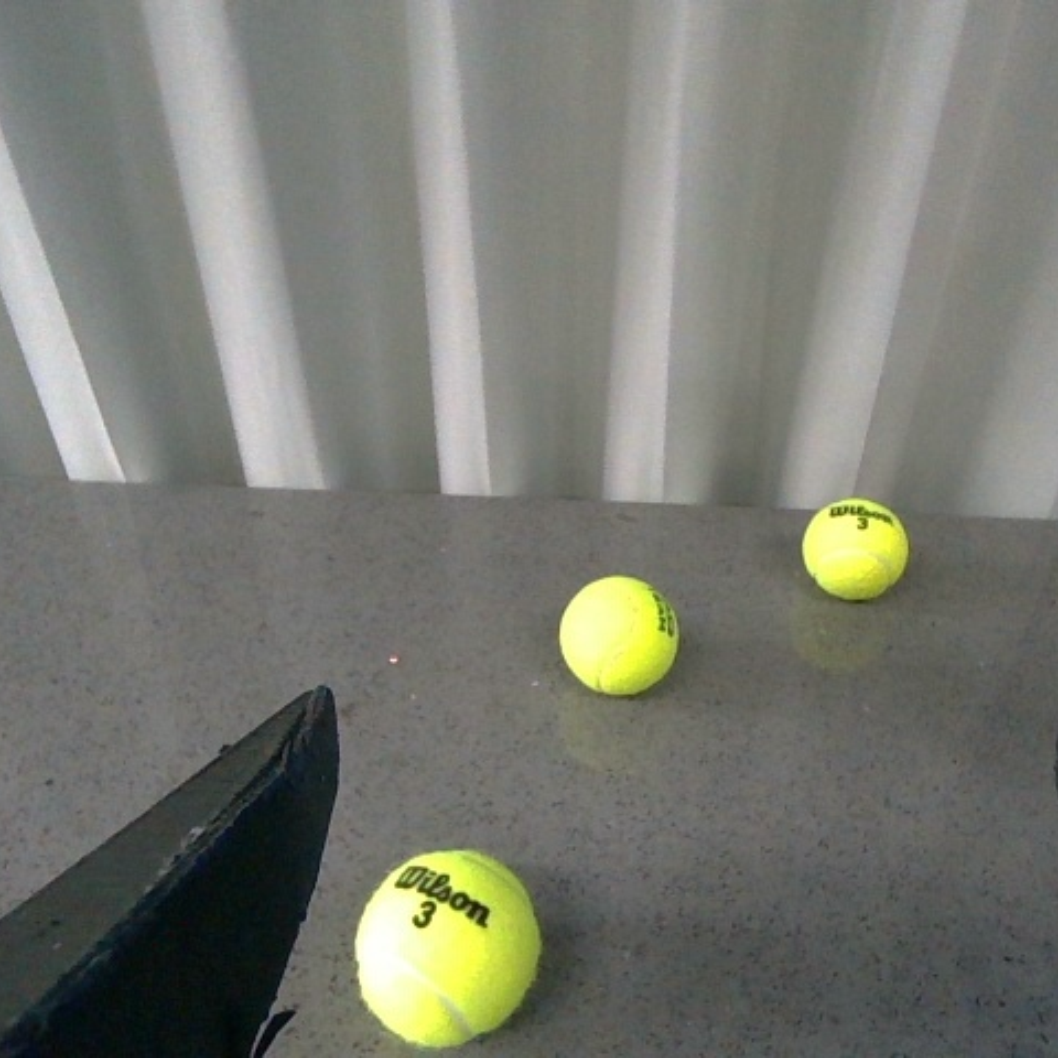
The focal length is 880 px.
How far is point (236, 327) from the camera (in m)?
0.624
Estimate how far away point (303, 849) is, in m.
0.090
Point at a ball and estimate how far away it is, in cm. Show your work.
Pixel: (446, 935)
Edges: (355, 948), (538, 948)
Span in the image = 538 − 355 = 183 px
True span ≈ 6.6 cm
Distance from the camera = focal length × true span / span in the image = 880 × 6.6 / 183 = 31.7 cm
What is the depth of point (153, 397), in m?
0.678
